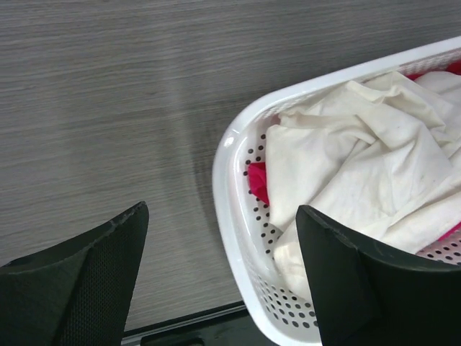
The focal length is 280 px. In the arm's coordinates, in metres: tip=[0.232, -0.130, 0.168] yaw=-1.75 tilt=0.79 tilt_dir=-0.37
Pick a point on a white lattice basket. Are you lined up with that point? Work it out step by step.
White lattice basket: at (284, 316)
Spot straight below the gripper: (198, 176)
Gap right in the picture ≈ 0.078 m
Gap up in the picture ≈ -0.134 m
Picture right, in the arm's axes = (cos(yaw), sin(yaw)) = (cos(-1.75), sin(-1.75)) = (-0.178, -0.984)
Picture up, in the arm's axes = (-sin(yaw), cos(yaw)) = (0.984, -0.178)
Move = gap right × picture right + gap up × picture up = 0.078 × (-0.178, -0.984) + (-0.134) × (0.984, -0.178) = (-0.146, -0.053) m
New position = tip + move = (0.232, -0.130) + (-0.146, -0.053) = (0.086, -0.183) m
Length of the move = √((-0.146)² + (-0.053)²) = 0.155 m
Lined up (within 0.02 m)? 0.155 ≥ 0.02, so no
